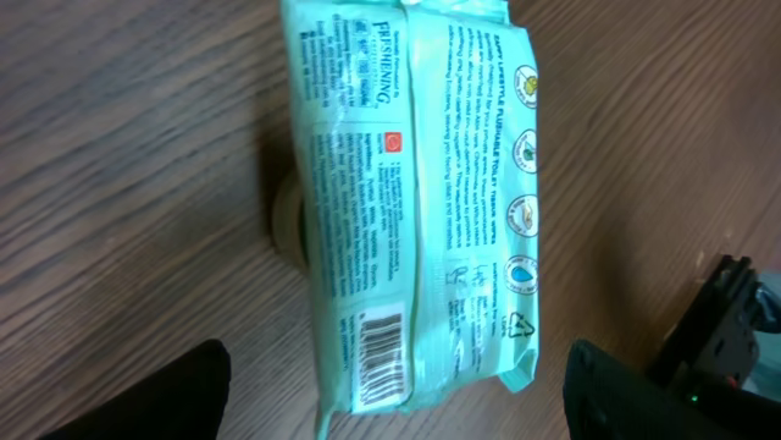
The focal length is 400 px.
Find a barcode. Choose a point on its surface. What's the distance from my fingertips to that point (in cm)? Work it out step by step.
Where the fingertips would meet: at (387, 361), depth ≈ 9.5 cm
Barcode: at (381, 372), depth ≈ 10.7 cm
Forward = object depth - fingertip depth = 10.7 - 9.5 = 1.2 cm
Right of the fingertips ≈ -0.2 cm
Down from the fingertips ≈ 0.7 cm
Distance = √(forward² + right² + down²) = √(1.2² + (-0.2)² + 0.7²) = 1.4 cm
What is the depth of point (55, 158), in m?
0.156
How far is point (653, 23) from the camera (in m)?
0.313
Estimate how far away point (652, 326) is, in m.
0.322
